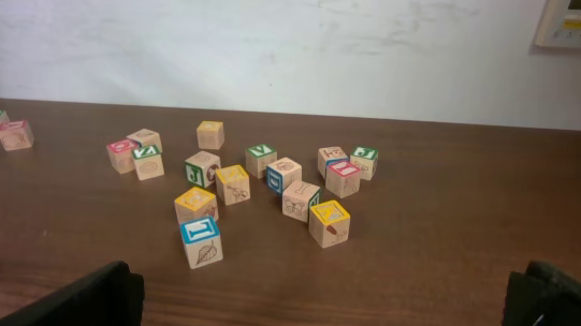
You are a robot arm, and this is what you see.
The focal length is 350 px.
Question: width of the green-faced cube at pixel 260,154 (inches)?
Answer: 1.4 inches or so.

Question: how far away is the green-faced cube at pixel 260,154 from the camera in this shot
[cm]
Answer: Close to 43.4 centimetres.

